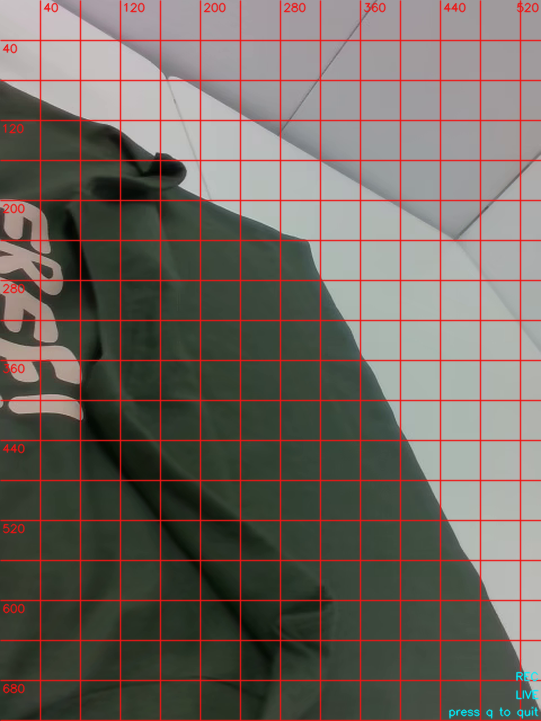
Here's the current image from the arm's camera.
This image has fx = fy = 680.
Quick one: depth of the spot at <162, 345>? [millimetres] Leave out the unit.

398

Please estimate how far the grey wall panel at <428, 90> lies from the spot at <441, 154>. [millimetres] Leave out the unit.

112

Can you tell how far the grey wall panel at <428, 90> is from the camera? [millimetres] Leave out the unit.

981

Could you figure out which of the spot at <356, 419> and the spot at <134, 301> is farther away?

spot at <356, 419>

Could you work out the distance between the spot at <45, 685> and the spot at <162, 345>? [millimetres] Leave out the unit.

204

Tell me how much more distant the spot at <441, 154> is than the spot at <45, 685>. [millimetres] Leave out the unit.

830

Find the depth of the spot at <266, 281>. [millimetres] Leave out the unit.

602

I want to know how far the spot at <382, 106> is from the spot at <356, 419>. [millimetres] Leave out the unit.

628

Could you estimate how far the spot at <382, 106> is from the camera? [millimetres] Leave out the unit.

985

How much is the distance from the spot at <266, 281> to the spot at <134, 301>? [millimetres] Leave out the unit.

208

